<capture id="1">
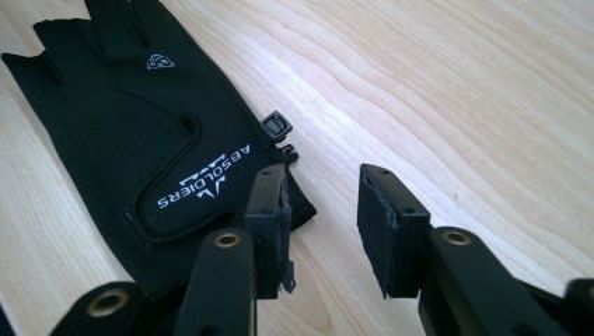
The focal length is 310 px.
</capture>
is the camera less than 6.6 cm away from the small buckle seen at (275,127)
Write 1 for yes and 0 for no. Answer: 0
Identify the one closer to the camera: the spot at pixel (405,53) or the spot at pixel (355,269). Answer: spot at pixel (355,269)
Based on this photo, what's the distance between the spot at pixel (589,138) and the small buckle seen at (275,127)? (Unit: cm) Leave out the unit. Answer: 19.9
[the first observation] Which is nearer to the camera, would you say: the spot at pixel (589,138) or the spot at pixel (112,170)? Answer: spot at pixel (112,170)
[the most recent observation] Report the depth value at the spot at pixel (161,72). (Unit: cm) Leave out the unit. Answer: 17.2
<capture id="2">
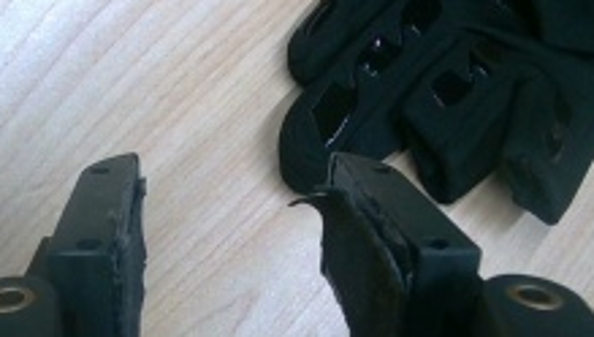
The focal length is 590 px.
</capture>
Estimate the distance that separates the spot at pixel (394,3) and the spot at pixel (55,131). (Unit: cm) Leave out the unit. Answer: 11.1
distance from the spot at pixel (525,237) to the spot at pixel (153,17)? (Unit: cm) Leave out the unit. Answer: 13.9
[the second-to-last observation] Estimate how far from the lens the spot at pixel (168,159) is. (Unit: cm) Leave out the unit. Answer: 15.2
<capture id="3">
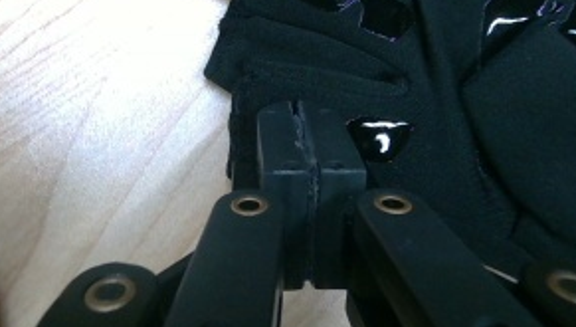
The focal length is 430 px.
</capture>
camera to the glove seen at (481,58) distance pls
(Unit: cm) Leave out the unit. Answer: 11.2
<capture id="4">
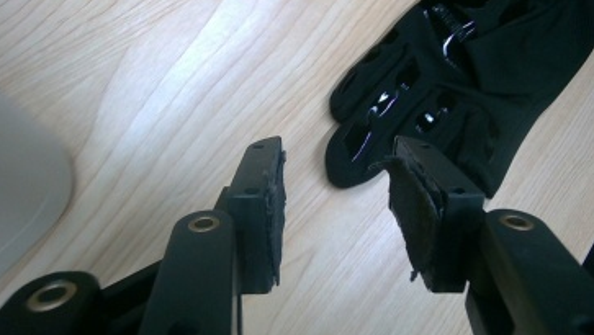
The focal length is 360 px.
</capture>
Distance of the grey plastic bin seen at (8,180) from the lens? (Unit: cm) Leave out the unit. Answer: 11.5
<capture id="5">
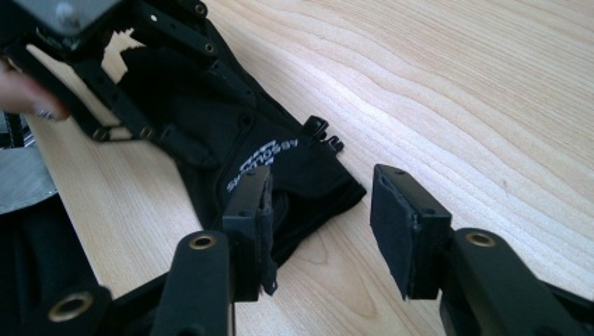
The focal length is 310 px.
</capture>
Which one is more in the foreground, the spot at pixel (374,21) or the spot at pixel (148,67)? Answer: spot at pixel (148,67)
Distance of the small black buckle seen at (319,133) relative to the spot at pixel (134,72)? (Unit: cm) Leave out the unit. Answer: 13.5
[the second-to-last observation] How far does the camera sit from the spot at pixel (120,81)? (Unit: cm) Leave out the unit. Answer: 17.6
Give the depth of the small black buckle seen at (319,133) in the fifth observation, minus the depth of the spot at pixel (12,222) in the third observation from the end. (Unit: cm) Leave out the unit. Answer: 9.2
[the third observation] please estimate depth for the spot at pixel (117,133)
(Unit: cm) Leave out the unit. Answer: 11.1
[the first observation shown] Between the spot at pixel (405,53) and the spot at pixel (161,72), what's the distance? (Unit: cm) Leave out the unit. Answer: 16.3
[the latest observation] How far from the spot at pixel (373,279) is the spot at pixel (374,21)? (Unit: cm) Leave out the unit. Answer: 19.2
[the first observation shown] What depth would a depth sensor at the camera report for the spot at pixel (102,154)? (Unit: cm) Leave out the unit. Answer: 15.9
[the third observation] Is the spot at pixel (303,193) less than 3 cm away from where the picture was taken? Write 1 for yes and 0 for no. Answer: 0
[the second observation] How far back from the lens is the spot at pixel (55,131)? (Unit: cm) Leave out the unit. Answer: 16.1
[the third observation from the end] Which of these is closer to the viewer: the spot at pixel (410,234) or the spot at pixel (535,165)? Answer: spot at pixel (410,234)
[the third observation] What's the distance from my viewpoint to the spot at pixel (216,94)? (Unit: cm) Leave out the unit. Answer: 11.5
